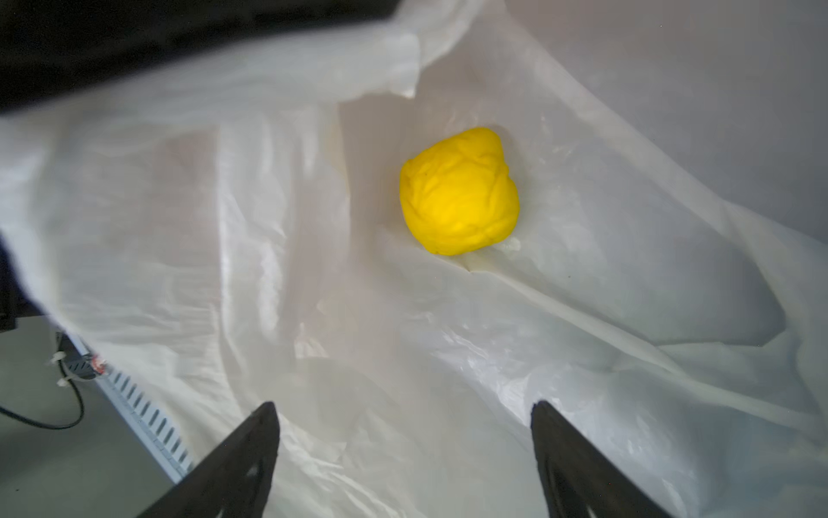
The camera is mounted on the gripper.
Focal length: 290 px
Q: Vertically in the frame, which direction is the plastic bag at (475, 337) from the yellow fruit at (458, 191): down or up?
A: down
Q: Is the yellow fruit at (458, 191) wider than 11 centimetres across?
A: no
